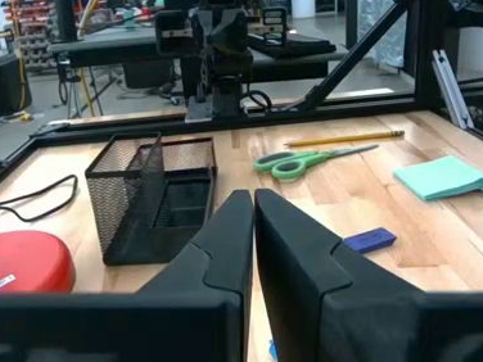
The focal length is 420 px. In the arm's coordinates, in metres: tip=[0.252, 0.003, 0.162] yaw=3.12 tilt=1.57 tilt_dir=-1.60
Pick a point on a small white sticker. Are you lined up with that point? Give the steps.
Small white sticker: at (9, 279)
Spot straight below the gripper: below the picture
Gap right in the picture ≈ -0.188 m
Gap up in the picture ≈ 0.174 m
Picture right, in the arm's axes = (cos(yaw), sin(yaw)) = (cos(3.12), sin(3.12)) = (-1.000, 0.022)
Picture up, in the arm's axes = (-sin(yaw), cos(yaw)) = (-0.022, -1.000)
Move = gap right * picture right + gap up * picture up = -0.188 * (-1.000, 0.022) + 0.174 * (-0.022, -1.000) = (0.184, -0.178) m
New position = tip + move = (0.252, 0.003) + (0.184, -0.178) = (0.436, -0.175) m
Distance to move = sqrt(0.184^2 + (-0.178)^2) = 0.256 m
Lined up (within 0.02 m)? 0.256 >= 0.02, so no
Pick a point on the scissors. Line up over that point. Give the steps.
Scissors: at (285, 163)
Spot straight below the gripper: below the picture
Gap right in the picture ≈ 0.060 m
Gap up in the picture ≈ 0.355 m
Picture right, in the arm's axes = (cos(yaw), sin(yaw)) = (cos(3.12), sin(3.12)) = (-1.000, 0.022)
Picture up, in the arm's axes = (-sin(yaw), cos(yaw)) = (-0.022, -1.000)
Move = gap right * picture right + gap up * picture up = 0.060 * (-1.000, 0.022) + 0.355 * (-0.022, -1.000) = (-0.068, -0.354) m
New position = tip + move = (0.252, 0.003) + (-0.068, -0.354) = (0.184, -0.351) m
Distance to move = sqrt((-0.068)^2 + (-0.354)^2) = 0.360 m
Lined up to begin with (within 0.02 m)? 0.360 >= 0.02, so no
